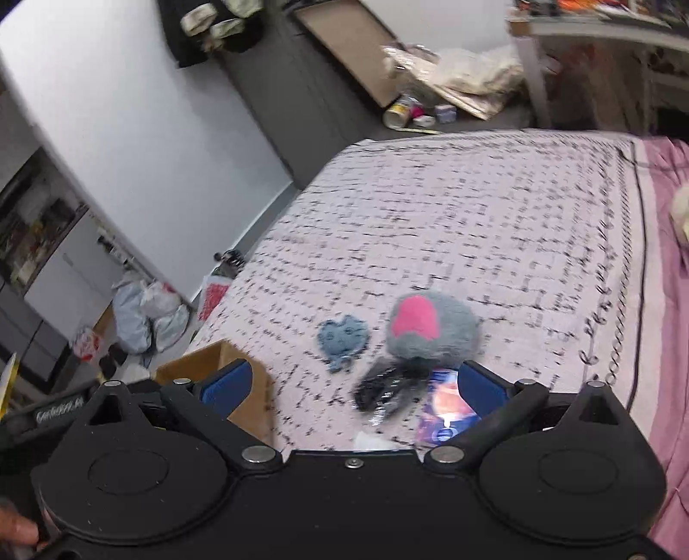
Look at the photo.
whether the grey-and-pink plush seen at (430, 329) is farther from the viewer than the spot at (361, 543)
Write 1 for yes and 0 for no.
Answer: 1
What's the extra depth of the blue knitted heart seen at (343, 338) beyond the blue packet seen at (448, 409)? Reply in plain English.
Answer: The depth of the blue knitted heart seen at (343, 338) minus the depth of the blue packet seen at (448, 409) comes out to 13 cm.
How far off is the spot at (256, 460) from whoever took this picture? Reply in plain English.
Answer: The spot at (256, 460) is at a depth of 5 cm.
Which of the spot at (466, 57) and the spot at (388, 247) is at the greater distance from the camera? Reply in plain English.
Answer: In this photo, of the spot at (466, 57) and the spot at (388, 247), the more distant one is the spot at (466, 57).
